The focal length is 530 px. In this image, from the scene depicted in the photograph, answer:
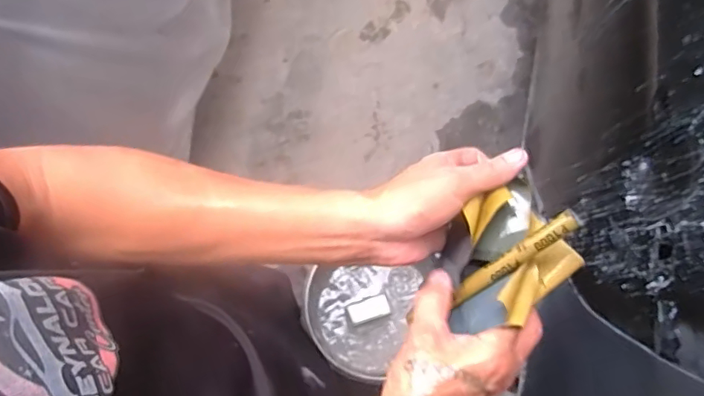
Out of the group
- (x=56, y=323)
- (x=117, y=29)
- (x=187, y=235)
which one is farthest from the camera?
(x=117, y=29)

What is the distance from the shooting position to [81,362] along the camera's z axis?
0.231m

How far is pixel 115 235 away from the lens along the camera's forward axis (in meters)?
0.367

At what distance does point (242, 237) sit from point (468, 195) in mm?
173

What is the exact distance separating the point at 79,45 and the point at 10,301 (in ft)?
1.912

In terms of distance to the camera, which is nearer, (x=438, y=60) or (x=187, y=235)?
(x=187, y=235)

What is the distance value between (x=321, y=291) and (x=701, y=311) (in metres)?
0.844

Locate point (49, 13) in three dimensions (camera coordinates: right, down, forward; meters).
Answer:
(-0.362, -0.220, 0.634)

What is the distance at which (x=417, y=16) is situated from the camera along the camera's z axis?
5.212ft

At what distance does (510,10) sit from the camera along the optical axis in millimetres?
1629

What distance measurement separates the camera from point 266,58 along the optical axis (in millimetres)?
1566

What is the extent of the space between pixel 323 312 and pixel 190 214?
0.886 metres

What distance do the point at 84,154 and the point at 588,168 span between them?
620 mm

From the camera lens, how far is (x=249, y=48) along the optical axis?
1.572 metres

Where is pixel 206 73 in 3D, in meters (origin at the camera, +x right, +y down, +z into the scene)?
(-0.335, -0.287, 1.222)

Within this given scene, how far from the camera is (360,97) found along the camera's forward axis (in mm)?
1538

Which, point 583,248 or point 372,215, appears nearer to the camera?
point 372,215

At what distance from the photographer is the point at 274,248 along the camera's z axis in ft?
1.277

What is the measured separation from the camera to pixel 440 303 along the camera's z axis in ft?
1.269

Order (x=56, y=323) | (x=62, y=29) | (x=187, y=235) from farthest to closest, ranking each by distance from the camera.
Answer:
(x=62, y=29), (x=187, y=235), (x=56, y=323)

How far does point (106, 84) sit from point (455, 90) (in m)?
1.024

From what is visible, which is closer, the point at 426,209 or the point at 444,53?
the point at 426,209

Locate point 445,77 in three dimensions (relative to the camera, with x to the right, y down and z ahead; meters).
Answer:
(0.274, -0.352, 1.555)
